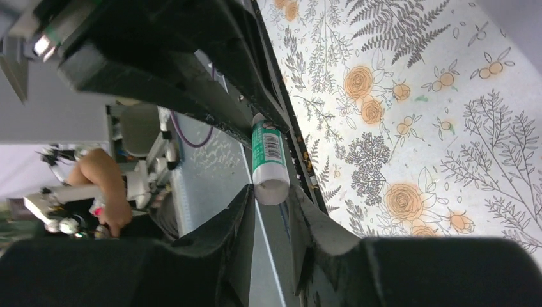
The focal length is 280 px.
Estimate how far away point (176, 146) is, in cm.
84.1
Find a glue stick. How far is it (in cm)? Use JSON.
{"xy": [270, 171], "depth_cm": 14.2}
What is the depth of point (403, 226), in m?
0.295
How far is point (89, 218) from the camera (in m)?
0.931
